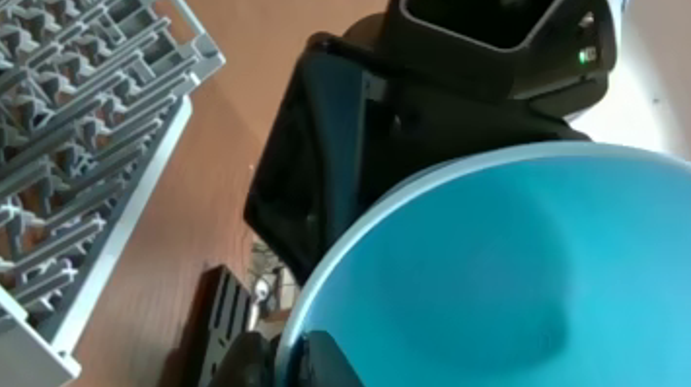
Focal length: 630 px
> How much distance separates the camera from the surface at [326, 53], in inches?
It's about 8.0 in away.
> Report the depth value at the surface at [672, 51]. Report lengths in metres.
Approximately 3.884 m.
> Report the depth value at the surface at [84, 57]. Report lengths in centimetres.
The depth is 60.8 cm.
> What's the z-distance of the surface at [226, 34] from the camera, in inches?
The surface at [226, 34] sits about 35.9 in away.
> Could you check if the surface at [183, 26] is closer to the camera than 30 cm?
No
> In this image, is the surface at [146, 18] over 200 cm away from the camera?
No
